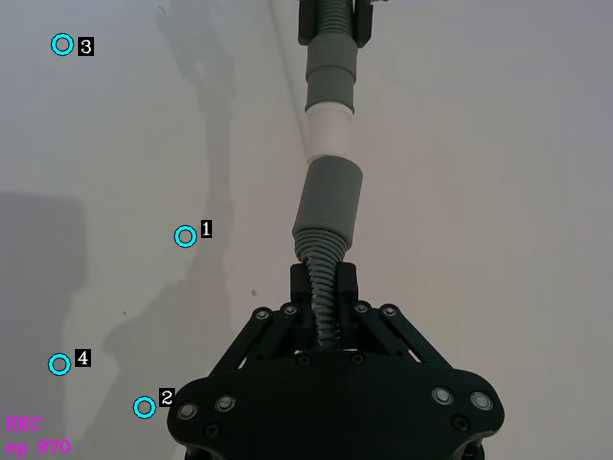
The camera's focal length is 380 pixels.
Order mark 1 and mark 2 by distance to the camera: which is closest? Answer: mark 2
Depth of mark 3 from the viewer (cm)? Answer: 21.0
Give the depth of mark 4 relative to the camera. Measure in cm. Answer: 16.1
